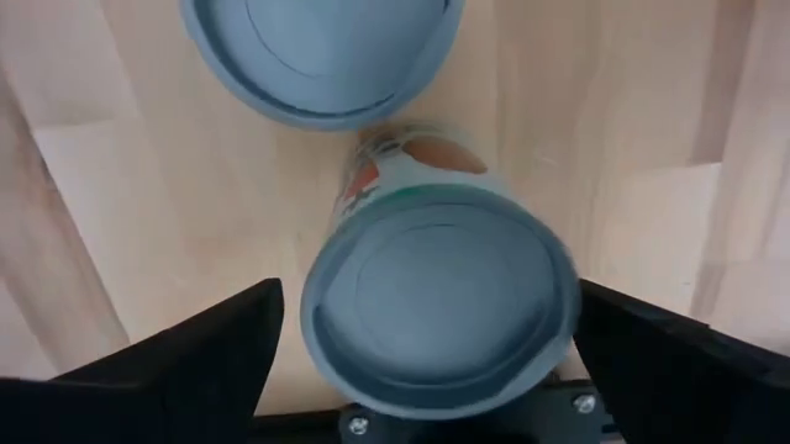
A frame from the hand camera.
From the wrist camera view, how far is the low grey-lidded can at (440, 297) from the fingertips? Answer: 0.018 m
